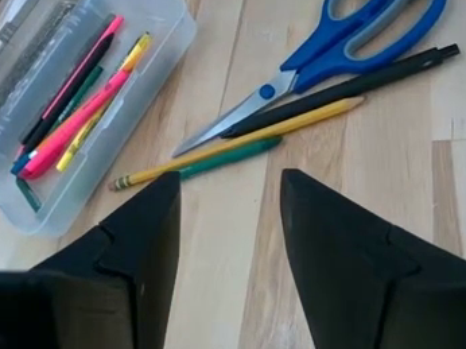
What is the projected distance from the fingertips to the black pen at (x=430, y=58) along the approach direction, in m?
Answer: About 0.134 m.
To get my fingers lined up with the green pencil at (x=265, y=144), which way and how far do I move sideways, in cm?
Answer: 3.4 cm right.
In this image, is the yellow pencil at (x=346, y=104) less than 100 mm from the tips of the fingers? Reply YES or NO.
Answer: NO.
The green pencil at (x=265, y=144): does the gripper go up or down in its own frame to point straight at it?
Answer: Down.
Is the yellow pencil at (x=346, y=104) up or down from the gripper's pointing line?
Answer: Down.
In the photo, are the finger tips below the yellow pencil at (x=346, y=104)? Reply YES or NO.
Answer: YES.
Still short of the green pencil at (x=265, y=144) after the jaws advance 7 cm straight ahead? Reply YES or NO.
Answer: YES.
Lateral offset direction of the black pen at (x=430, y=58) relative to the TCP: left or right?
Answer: Right.
